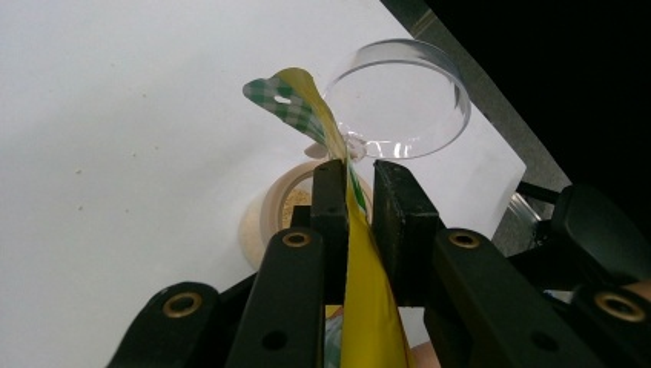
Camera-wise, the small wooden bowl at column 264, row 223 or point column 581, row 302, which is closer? It looks like point column 581, row 302 is nearer.
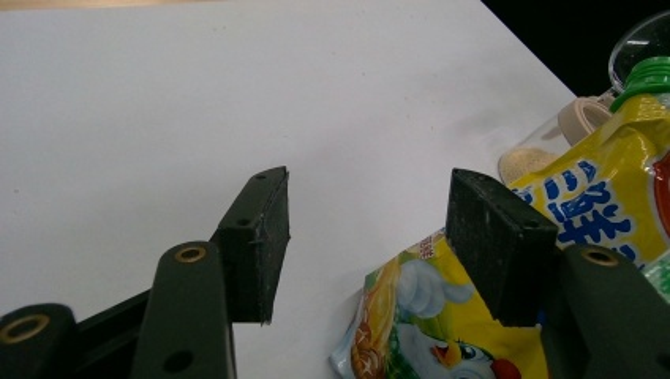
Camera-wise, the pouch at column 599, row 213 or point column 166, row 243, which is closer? It looks like the pouch at column 599, row 213 is nearer.
